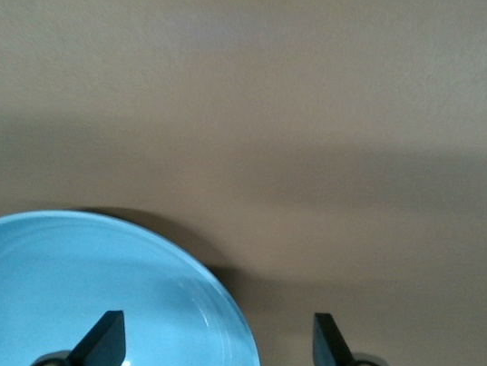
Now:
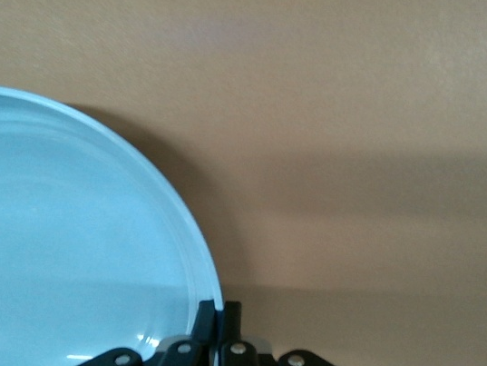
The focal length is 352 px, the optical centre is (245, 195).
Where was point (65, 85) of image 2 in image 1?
[103, 117]
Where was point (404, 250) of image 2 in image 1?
[389, 267]
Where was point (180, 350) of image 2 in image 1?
on the gripper
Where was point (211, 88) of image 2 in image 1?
[232, 125]
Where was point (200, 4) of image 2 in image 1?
[226, 54]
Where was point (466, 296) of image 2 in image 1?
[440, 307]
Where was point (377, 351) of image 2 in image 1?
[363, 352]
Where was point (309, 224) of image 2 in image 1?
[310, 243]
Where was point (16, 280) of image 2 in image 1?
[50, 283]
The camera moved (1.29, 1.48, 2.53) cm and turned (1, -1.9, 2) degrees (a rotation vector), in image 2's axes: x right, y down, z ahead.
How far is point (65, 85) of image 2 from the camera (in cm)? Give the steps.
Same point in image 1: (103, 117)
Lens distortion: small
Corrected for the turn = (103, 117) rotated by (-1, 1.9, -2) degrees = (114, 129)
Shift in x = 114 - 65 = 49 px
Pixels from centre = 114 - 245 = -131 px
Depth = (focal length * move right - pixels from centre * move ahead) / shift = (352 * 1.29 - (-131) * 2.53) / 49 = (454.08 - (-331.43)) / 49 = 785.51 / 49 = 16.0 cm
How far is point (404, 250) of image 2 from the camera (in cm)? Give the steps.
Same point in image 1: (389, 267)
Lens distortion: small
Corrected for the turn = (389, 267) rotated by (-1, 1.9, -2) degrees = (406, 269)
Shift in y = 269 - 250 = 19 px
Pixels from centre = 269 - 195 = 74 px
Depth = (focal length * move down - pixels from centre * move ahead) / shift = (352 * 1.48 - 74 * 2.53) / 19 = (520.96 - 187.22) / 19 = 333.74 / 19 = 17.6 cm
